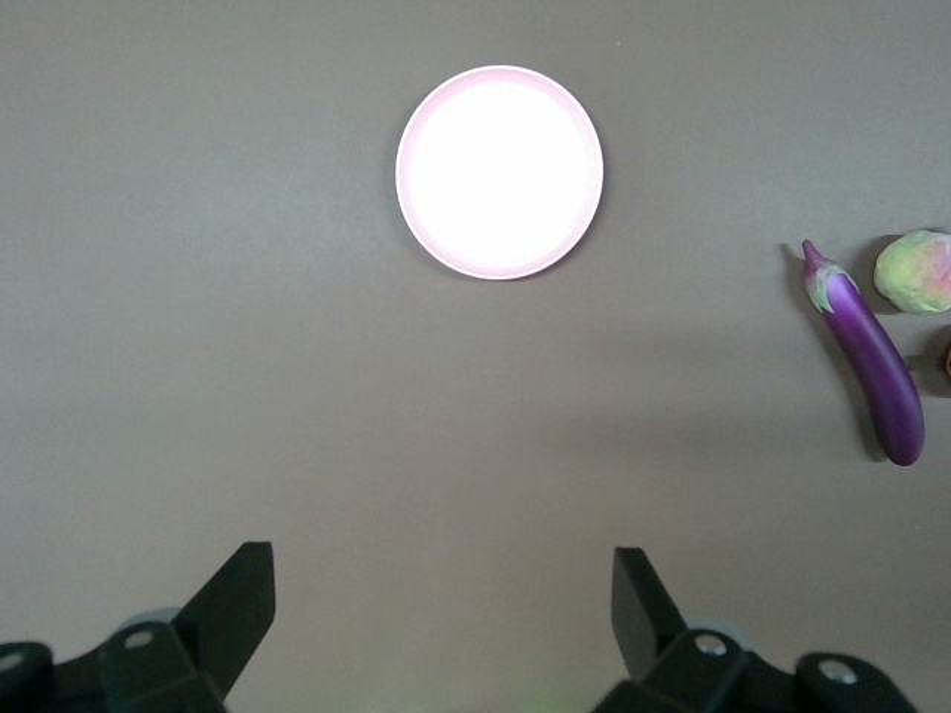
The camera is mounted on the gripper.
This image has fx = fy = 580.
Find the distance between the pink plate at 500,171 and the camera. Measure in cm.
Around 56.6 centimetres.
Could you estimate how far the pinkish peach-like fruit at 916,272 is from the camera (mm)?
Around 518 millimetres.
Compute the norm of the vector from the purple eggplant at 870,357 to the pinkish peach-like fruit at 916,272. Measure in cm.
Around 8.5 centimetres.
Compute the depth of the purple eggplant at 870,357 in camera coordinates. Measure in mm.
Around 547 millimetres.
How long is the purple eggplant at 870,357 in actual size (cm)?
Around 22.8 centimetres.
